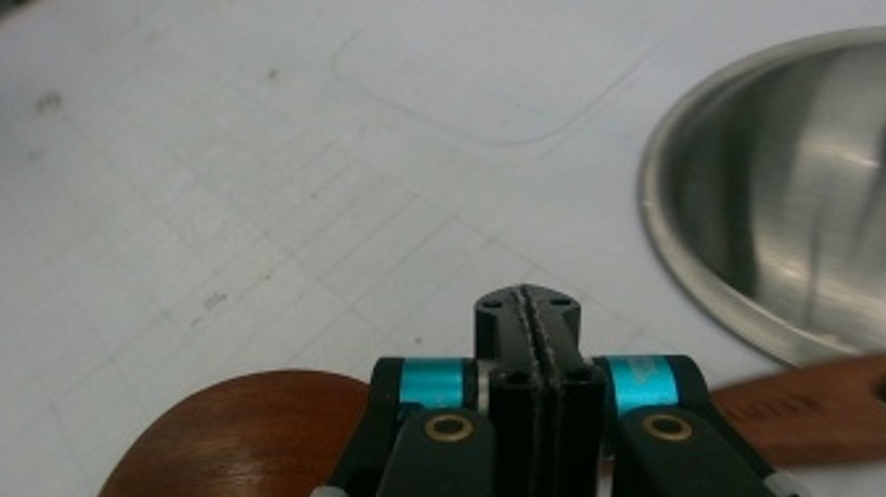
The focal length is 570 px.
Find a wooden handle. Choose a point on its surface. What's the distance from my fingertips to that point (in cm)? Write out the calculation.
Where the fingertips would meet: pixel (507, 347), depth ≈ 11.2 cm
Wooden handle: pixel (874, 406), depth ≈ 12.8 cm
Ahead = object depth − fingertip depth = 12.8 − 11.2 = 1.6 cm
Right of the fingertips ≈ 8.4 cm
Down from the fingertips ≈ 1.4 cm
Distance = √(ahead² + right² + down²) = √(1.6² + 8.4² + 1.4²) = 8.7 cm
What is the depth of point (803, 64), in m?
0.200
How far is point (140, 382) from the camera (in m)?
0.192
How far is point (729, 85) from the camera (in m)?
0.204
